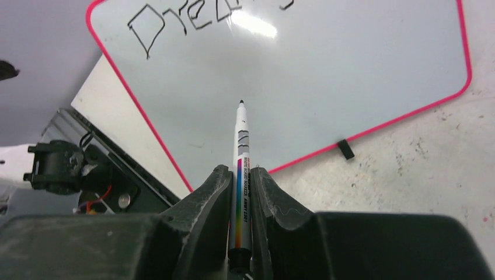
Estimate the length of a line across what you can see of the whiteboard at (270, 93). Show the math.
Actual size ≈ 44.2 cm
Opposite edges: (129, 93), (460, 93)
Size in pixels = 460 - 129 = 331 px
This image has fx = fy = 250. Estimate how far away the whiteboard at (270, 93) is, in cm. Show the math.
Distance from the camera = focal length · actual size / size in pixels = 250 · 44.2 / 331 = 33.4 cm
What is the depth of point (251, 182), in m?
0.12
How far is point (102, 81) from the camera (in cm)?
64.7
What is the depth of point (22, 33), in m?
0.55
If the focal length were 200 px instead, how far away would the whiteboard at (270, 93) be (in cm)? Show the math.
Distance from the camera = focal length · actual size / size in pixels = 200 · 44.2 / 331 = 26.7 cm
